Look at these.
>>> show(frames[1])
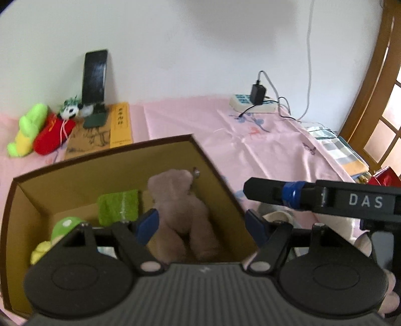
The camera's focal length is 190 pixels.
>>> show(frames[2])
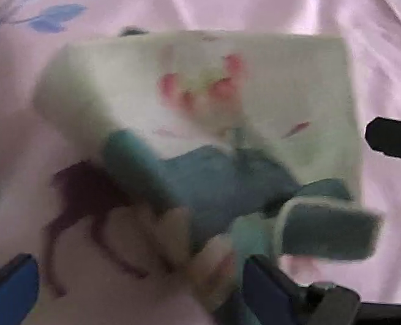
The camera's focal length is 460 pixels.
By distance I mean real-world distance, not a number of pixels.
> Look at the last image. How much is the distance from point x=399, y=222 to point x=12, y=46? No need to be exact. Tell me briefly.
Roughly 25 cm.
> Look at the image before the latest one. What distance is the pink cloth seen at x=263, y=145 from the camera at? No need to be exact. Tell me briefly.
It's 48 cm away.
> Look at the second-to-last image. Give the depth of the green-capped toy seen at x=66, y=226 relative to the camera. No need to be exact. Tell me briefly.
It's about 18 cm away.
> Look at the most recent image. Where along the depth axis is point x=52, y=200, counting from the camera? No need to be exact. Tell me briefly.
Around 20 cm.
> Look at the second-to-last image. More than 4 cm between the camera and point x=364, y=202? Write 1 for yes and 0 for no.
1
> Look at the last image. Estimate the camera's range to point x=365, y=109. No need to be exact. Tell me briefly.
31 cm, roughly.
